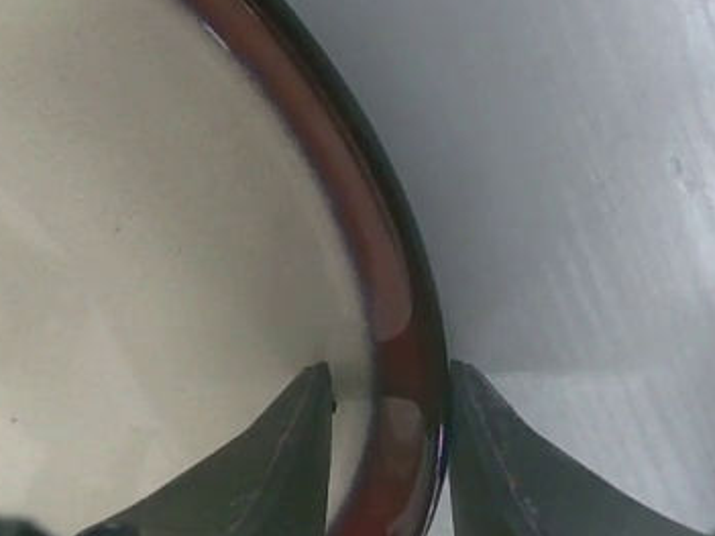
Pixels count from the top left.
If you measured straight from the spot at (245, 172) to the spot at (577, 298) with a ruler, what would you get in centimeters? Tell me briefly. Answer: Approximately 6.2 cm.
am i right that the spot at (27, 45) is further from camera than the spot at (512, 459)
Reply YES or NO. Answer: YES
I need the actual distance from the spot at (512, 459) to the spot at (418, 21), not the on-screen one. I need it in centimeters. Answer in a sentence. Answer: It comes to 6.8 cm.
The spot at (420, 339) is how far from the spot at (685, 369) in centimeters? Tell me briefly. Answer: Just about 4.8 cm.
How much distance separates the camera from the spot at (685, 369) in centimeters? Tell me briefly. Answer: About 13.9 cm from the camera.
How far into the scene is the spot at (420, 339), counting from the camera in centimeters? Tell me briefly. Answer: Roughly 14.4 cm from the viewpoint.
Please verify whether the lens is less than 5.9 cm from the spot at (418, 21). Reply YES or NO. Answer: NO
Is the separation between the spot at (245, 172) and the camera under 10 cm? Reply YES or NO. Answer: NO
